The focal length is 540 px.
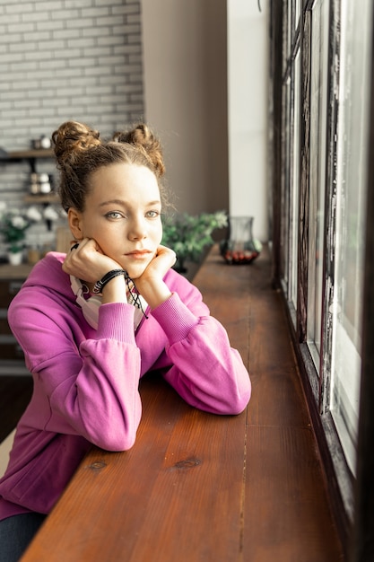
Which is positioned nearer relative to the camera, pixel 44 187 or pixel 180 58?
pixel 180 58

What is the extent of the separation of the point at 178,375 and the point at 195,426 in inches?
6.5

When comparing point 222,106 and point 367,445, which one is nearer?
point 367,445

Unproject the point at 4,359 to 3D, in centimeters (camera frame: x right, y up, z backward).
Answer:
(-148, -63, -437)

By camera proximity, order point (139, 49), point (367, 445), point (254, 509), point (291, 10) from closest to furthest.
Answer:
point (367, 445) < point (254, 509) < point (291, 10) < point (139, 49)

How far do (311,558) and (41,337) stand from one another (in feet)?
2.11

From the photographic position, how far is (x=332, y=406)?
95 centimetres

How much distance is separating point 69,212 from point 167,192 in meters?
0.33

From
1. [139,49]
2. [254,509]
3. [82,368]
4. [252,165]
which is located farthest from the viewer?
[139,49]

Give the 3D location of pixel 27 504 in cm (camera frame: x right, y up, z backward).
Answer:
(-33, -46, -112)

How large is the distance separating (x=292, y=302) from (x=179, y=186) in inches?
95.4

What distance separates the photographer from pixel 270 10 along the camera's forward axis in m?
3.12

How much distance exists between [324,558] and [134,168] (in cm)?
82

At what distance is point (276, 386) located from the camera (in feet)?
4.10

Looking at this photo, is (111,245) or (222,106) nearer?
(111,245)

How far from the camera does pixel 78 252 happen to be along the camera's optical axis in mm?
1148

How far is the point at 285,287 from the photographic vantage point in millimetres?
2152

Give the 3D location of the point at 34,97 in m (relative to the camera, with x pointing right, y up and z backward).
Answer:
(-1.33, 1.59, -4.71)

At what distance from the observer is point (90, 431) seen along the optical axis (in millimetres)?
940

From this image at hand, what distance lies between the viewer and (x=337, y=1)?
0.82 meters

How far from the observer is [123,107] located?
460 centimetres

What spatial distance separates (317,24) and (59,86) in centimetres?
388

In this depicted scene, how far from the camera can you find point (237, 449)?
3.09ft
